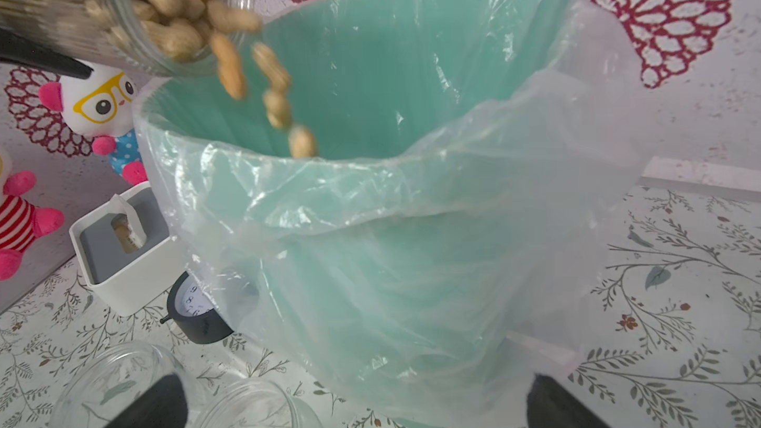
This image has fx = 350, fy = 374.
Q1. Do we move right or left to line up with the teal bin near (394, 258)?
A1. For the teal bin near (394, 258), it's right.

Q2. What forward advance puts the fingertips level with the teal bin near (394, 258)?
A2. That'd be 3.9 centimetres.

